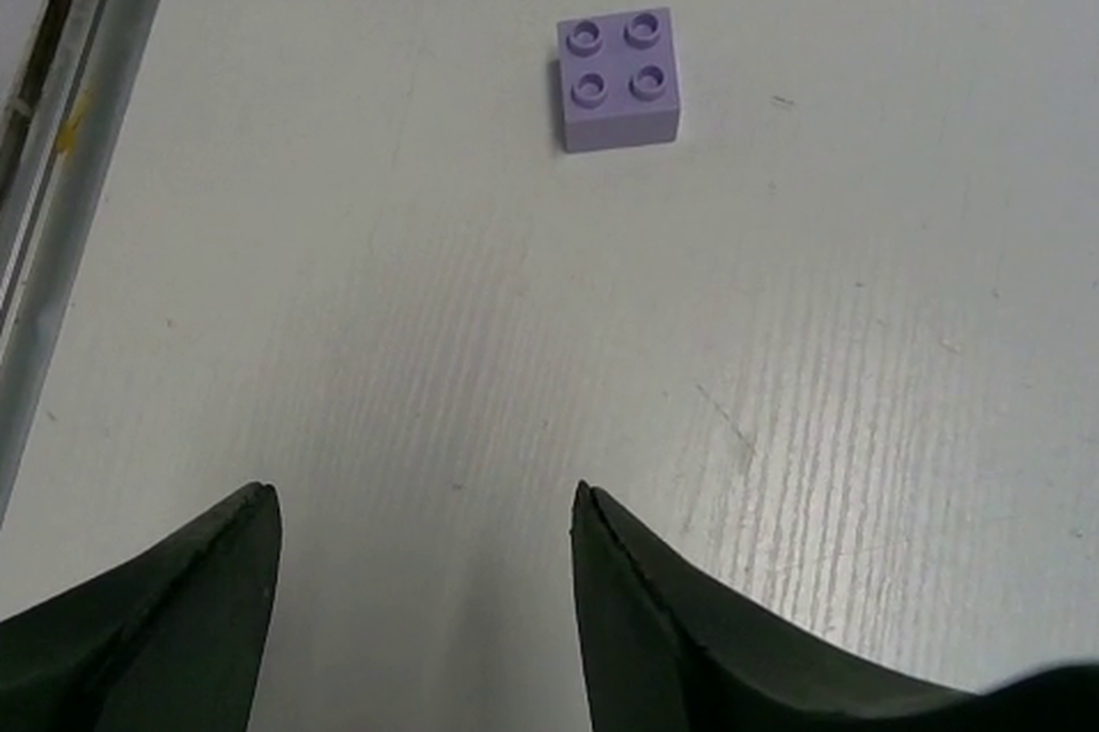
- How much is the width of the purple lego, in centimetres?
- 3.1 centimeters.
- Depth reading at the purple lego, in centimetres?
- 24.6 centimeters.
